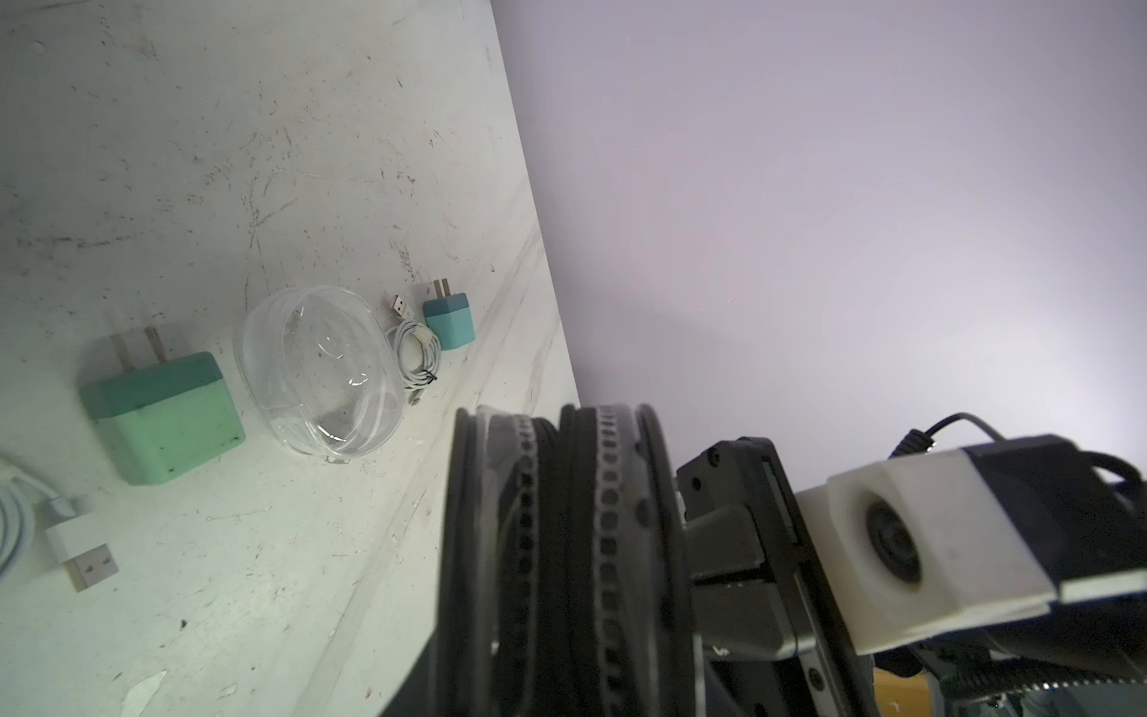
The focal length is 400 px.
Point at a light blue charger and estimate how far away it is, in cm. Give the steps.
Location: (450, 321)
Edge pixels: (440, 280), (455, 348)
Size in the image = √((455 - 440)² + (348 - 280)²) = 70 px
Actual size ≈ 6.4 cm
Distance = focal length × actual size / size in the image = 400 × 6.4 / 70 = 36.6 cm
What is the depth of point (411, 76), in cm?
40.8
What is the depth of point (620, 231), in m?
0.70
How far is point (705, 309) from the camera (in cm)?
69.2
